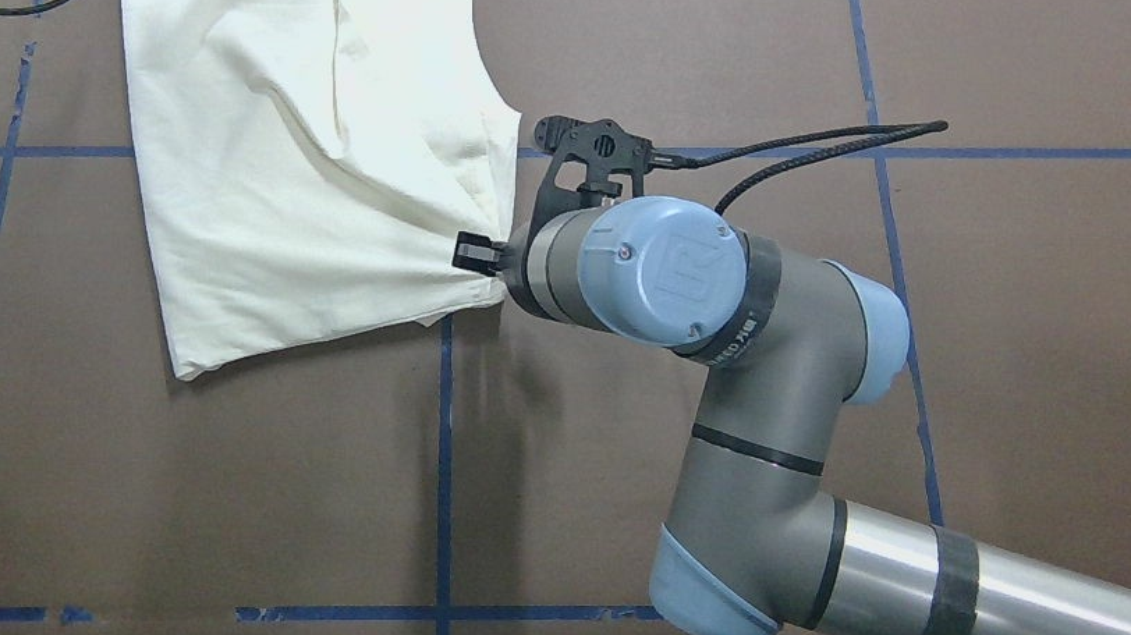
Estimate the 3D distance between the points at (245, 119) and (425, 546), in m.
0.413
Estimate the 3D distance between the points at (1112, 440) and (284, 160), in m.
0.744
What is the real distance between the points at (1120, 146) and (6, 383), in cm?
101.9
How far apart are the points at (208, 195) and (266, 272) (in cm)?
9.4
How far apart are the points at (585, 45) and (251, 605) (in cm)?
58.3
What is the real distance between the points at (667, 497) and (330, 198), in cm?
38.3
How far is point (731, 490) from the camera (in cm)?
53.3
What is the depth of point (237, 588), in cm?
76.2
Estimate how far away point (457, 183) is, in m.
0.869
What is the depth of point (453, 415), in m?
0.813
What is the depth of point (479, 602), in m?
0.761
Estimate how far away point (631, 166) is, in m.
0.651
